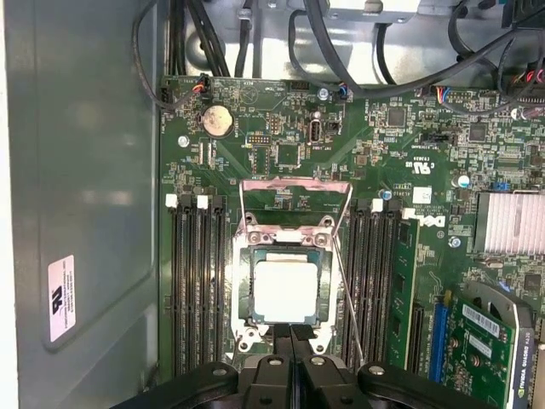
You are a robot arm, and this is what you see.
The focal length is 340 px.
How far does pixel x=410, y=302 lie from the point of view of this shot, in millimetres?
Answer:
About 216 mm
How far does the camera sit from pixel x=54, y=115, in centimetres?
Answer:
About 12.1 cm
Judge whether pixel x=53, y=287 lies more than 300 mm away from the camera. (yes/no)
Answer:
No
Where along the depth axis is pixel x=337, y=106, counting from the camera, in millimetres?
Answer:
About 236 mm
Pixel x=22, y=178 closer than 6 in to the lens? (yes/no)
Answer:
Yes
